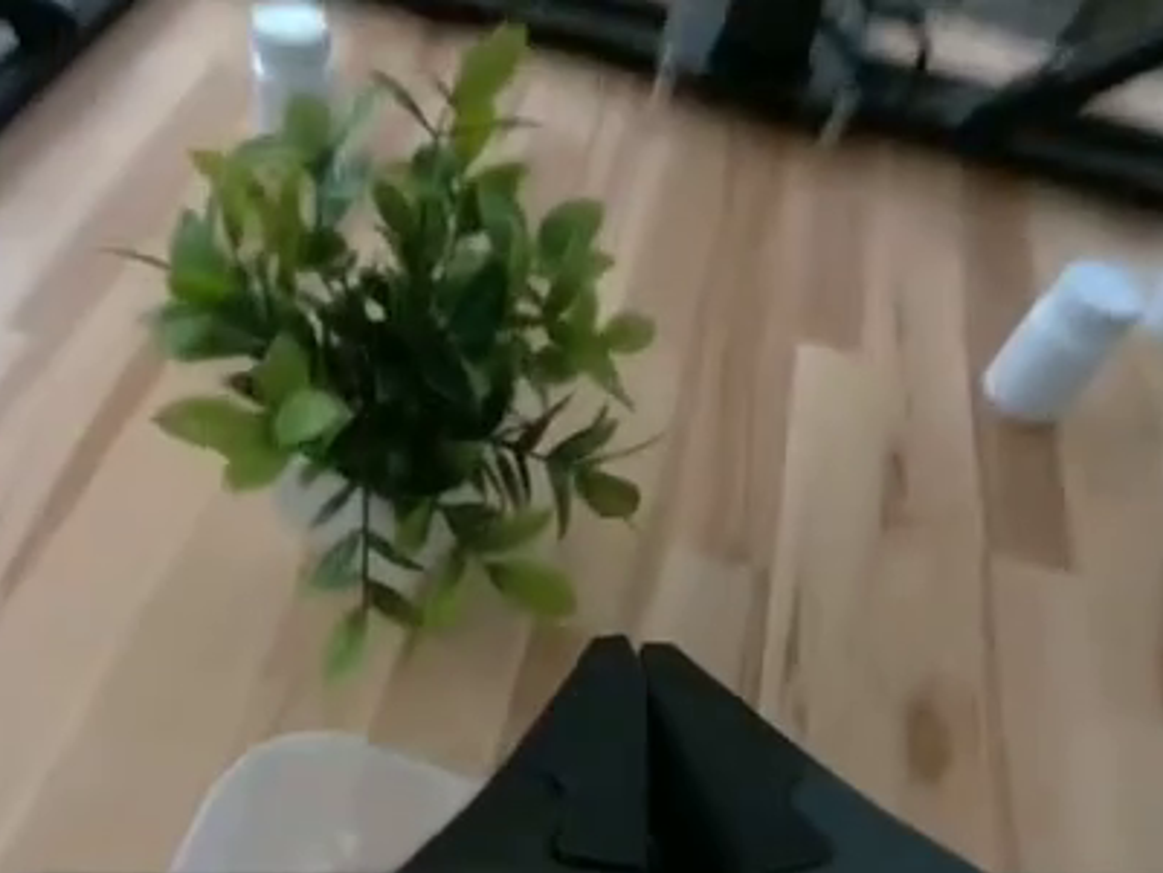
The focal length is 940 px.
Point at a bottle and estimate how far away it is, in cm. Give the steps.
Pixel: (1080, 320)
Edge pixels: (1028, 313), (1098, 369)
Apparent size = sqrt((1098 - 1028)^2 + (369 - 313)^2) = 90 px
Physical size ≈ 3.9 cm
Depth = focal length * physical size / apparent size = 940 * 3.9 / 90 = 40.7 cm
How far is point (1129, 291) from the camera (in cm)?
40.8
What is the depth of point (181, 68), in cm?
51.4
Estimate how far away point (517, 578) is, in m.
0.270
